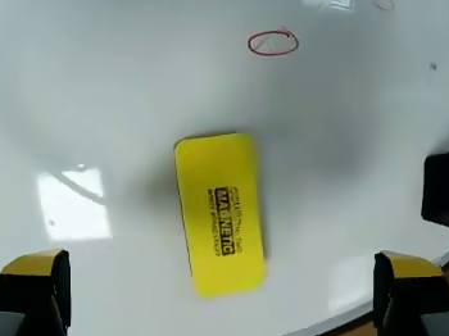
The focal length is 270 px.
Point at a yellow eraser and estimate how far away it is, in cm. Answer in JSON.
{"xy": [217, 166], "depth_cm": 16.3}
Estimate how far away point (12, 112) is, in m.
0.16
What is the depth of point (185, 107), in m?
0.19
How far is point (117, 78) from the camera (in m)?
0.18
